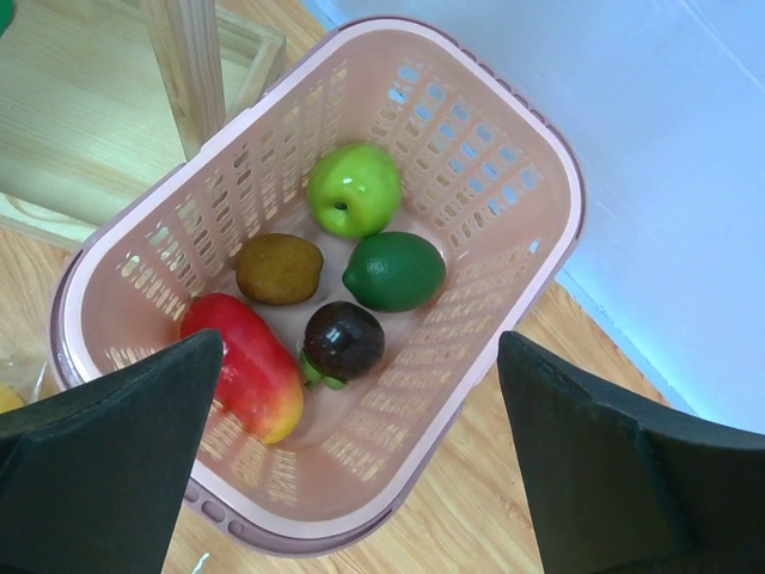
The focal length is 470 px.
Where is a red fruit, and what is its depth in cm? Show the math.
Location: (258, 383)
Edge pixels: (195, 302), (293, 427)
Size in the image = √((293 - 195)² + (427 - 302)²) = 159 px
Physical size ≈ 11.9 cm
Distance from the camera = focal length × physical size / size in the image = 470 × 11.9 / 159 = 35.2 cm
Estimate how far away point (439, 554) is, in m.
0.393
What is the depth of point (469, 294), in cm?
36.5
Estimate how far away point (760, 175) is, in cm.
30.2
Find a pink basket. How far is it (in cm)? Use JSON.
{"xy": [493, 182], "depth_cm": 35.5}
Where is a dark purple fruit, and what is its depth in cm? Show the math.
Location: (343, 341)
Edge pixels: (343, 301), (343, 388)
Size in the image = 388 - 301 = 87 px
Physical size ≈ 7.0 cm
Distance from the camera = focal length × physical size / size in the image = 470 × 7.0 / 87 = 37.8 cm
